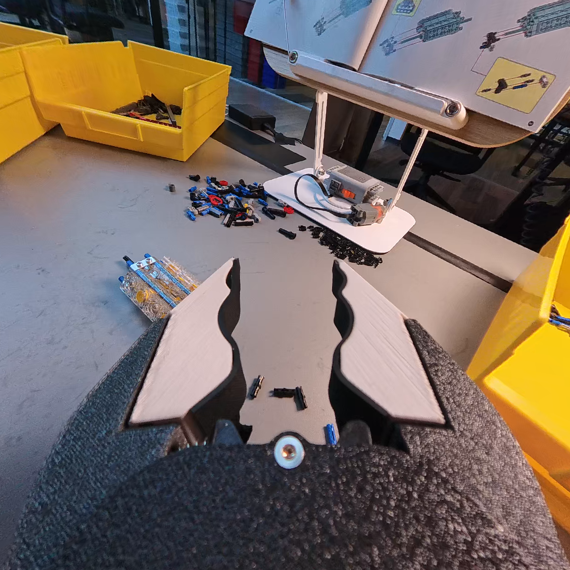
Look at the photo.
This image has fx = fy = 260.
### How much depth separates the spot at pixel column 91, row 549 from the spot at pixel column 2, row 547?
My estimate is 0.078 meters.

### How much depth separates the spot at pixel column 12, row 379 from the spot at pixel column 317, row 99?
My estimate is 0.179 meters.

### How much depth separates the spot at pixel column 537, row 400 from the spot at pixel column 78, row 18?
My estimate is 2.096 meters.

